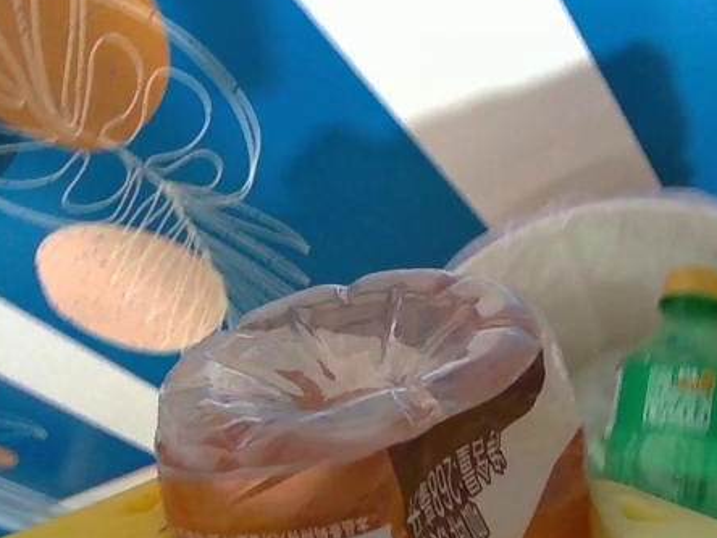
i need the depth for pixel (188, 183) 48.1 cm
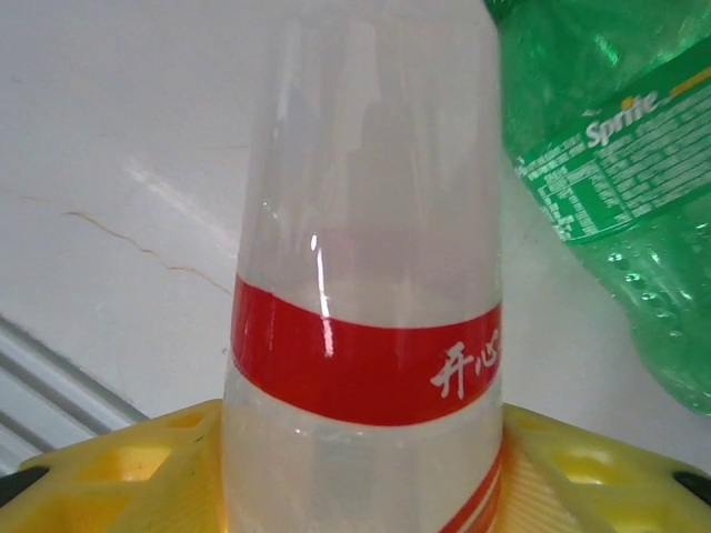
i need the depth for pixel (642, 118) 10.1 cm
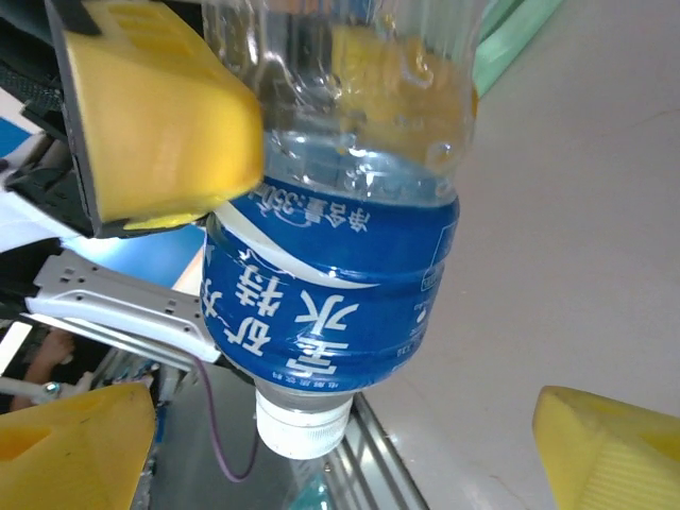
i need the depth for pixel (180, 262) 76.0 cm
